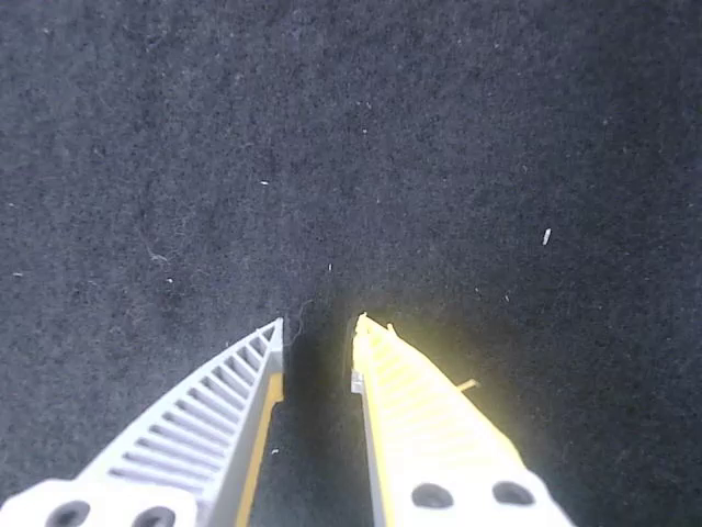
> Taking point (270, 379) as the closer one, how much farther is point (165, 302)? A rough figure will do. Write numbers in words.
Three centimetres
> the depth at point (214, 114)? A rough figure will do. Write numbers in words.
Thirteen centimetres
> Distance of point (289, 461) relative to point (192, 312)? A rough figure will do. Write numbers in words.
Five centimetres
